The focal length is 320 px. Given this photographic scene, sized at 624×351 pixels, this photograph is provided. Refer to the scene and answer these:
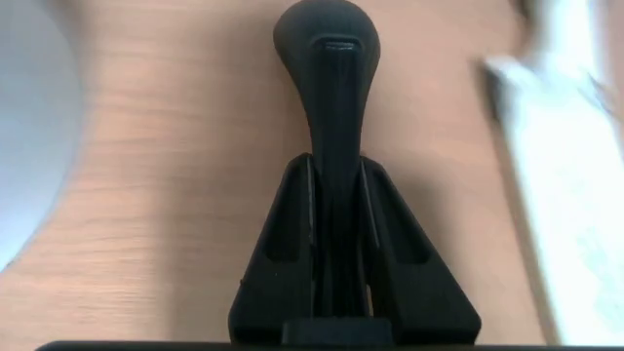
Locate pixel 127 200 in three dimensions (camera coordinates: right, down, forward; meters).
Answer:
(-0.076, 0.011, 0.131)

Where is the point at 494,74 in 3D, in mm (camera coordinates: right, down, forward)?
(94, -51, 161)

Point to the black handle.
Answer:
(327, 58)

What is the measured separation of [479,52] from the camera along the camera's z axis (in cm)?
16.4

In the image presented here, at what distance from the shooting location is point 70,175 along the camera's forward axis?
0.133 m

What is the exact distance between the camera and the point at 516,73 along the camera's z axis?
0.162 meters

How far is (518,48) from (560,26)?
0.030 meters

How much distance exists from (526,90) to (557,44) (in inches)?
1.41

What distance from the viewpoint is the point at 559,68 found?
0.544 ft

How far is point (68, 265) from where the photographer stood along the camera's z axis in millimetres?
125

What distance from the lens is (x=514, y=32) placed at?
169 millimetres

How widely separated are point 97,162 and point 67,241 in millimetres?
34

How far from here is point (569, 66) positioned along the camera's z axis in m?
0.167

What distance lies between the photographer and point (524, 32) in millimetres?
169

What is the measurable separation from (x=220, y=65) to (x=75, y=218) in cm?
9.1
